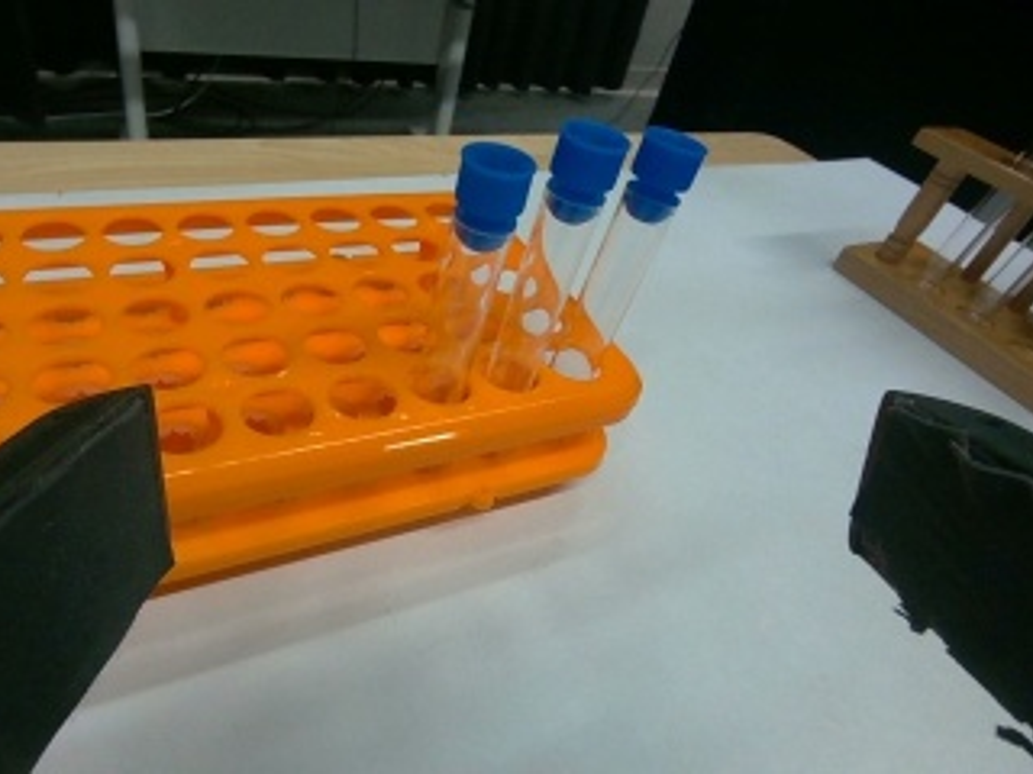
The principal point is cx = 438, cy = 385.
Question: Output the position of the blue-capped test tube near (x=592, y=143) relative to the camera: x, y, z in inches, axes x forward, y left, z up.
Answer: 6.0, -1.3, 2.1

